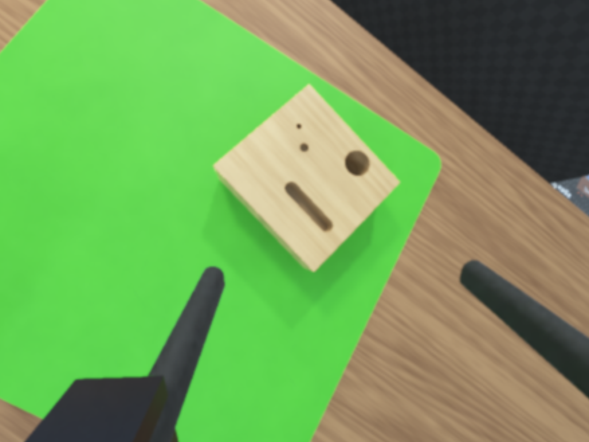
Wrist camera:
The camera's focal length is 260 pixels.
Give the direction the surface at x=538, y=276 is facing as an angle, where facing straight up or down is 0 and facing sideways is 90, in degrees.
0

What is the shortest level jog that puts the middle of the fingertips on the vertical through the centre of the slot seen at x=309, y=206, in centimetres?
4.6

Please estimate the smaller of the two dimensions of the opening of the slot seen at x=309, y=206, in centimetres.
1.2

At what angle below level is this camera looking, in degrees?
79

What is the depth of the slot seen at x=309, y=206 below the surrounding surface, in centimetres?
1.6

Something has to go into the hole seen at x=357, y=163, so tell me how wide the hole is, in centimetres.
2.4

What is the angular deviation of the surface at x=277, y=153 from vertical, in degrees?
90

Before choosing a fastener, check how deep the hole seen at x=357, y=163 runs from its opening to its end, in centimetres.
2.9

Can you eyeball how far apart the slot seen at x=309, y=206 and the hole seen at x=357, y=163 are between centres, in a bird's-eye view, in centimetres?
5.9

